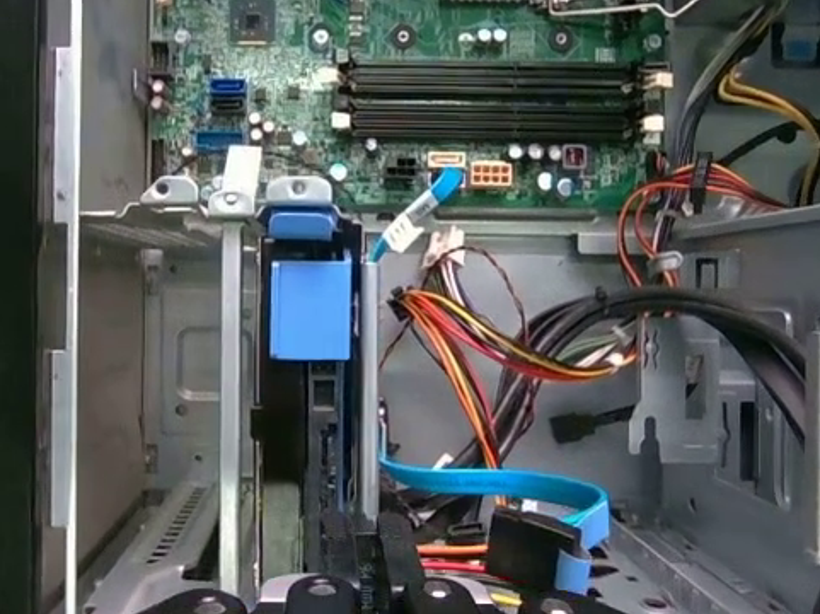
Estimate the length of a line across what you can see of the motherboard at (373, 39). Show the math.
True span ≈ 24.2 cm
Opposite edges: (152, 39), (664, 39)
Apparent span = 664 - 152 = 512 px
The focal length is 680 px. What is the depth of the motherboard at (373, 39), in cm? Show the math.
Distance from the camera = focal length × true span / apparent span = 680 × 24.2 / 512 = 32.1 cm
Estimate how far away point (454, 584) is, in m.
0.115
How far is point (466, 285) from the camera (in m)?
0.328
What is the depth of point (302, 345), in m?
0.178
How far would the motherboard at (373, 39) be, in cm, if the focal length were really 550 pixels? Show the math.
Distance from the camera = focal length × true span / apparent span = 550 × 24.2 / 512 = 26.0 cm
